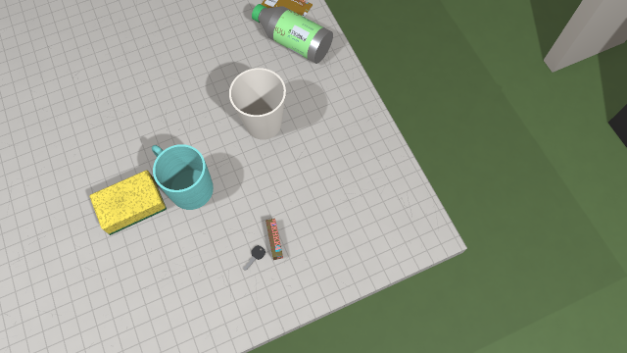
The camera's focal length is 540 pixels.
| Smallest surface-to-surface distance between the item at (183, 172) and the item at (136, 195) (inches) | 0.4 |
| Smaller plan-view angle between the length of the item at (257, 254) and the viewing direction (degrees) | 39 |
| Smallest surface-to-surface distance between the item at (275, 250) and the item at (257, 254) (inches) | 0.4 |
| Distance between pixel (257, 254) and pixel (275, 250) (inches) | 1.3 |
